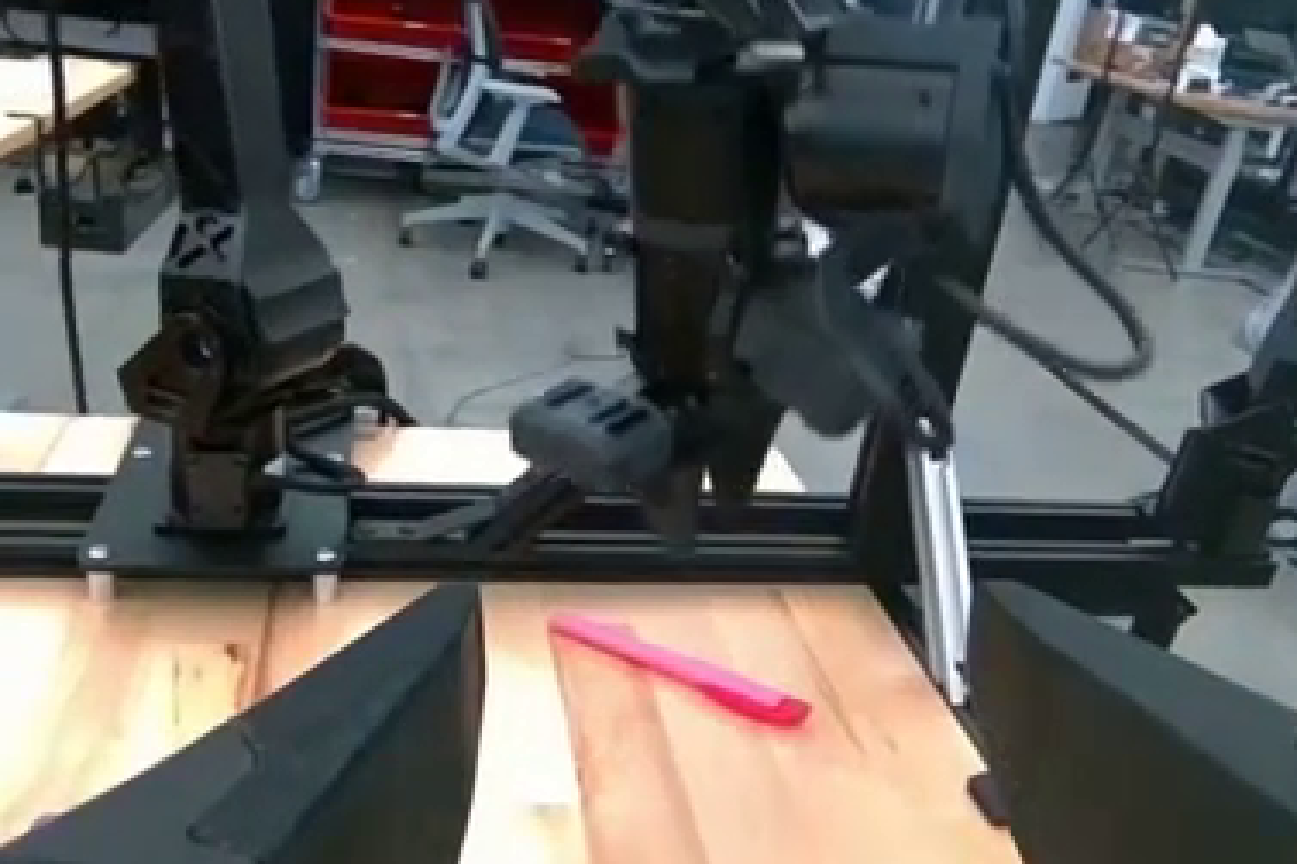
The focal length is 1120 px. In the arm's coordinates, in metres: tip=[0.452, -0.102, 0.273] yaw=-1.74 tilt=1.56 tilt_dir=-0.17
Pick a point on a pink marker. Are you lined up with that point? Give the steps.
Pink marker: pixel (768, 707)
Where the gripper would land if lowered straight down: below the picture
Offset right in the picture ≈ 0.086 m
Offset up in the picture ≈ 0.358 m
Picture right, in the arm's axes = (cos(yaw), sin(yaw)) = (cos(-1.74), sin(-1.74)) = (-0.168, -0.986)
Picture up, in the arm's axes = (-sin(yaw), cos(yaw)) = (0.986, -0.168)
Move = offset right × picture right + offset up × picture up = 0.086 × (-0.168, -0.986) + 0.358 × (0.986, -0.168) = (0.339, -0.145) m
Target = tip + move = (0.452, -0.102) + (0.339, -0.145) = (0.791, -0.247) m
Length of the move = √(0.339² + (-0.145)²) = 0.369 m
Lined up (within 0.02 m)? 0.369 ≥ 0.02, so no
